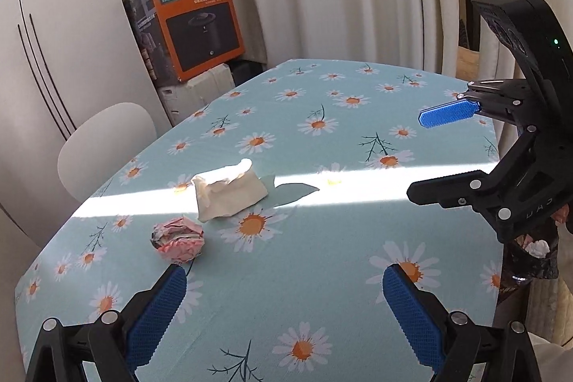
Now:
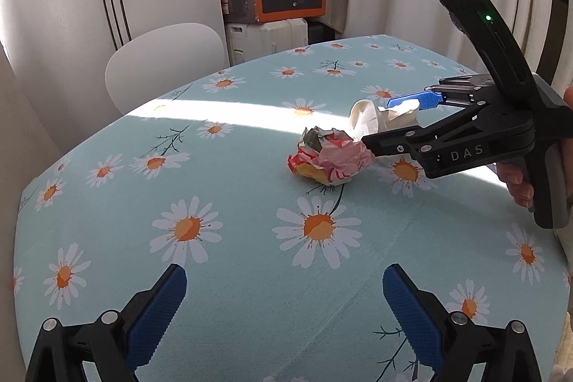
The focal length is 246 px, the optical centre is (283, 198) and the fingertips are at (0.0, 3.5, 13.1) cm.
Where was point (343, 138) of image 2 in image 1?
[170, 238]
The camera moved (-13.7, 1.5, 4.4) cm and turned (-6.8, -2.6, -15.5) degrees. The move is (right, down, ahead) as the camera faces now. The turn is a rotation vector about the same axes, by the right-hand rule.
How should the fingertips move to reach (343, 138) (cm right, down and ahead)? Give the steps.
Match in image 1: (170, 238)
Lens distortion: too large to triangulate
Depth by eye ≈ 17.0 cm
Right of the camera ≈ 4.4 cm
Down from the camera ≈ -4.3 cm
From the fingertips = (right, down, depth) - fingertips = (4.4, -4.3, 17.0) - (0.0, 3.5, 13.1) = (4.4, -7.8, 3.9) cm
Between the fingers? no
